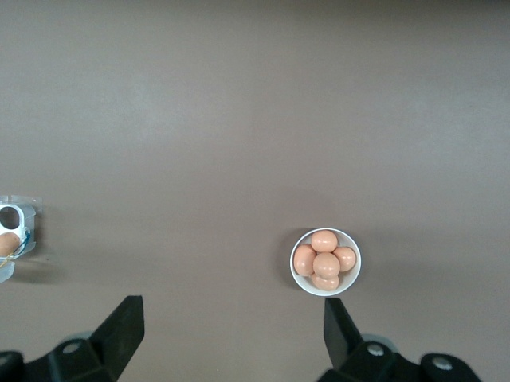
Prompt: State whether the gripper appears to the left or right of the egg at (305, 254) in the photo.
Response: left

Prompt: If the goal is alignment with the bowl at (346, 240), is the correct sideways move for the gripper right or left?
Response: right

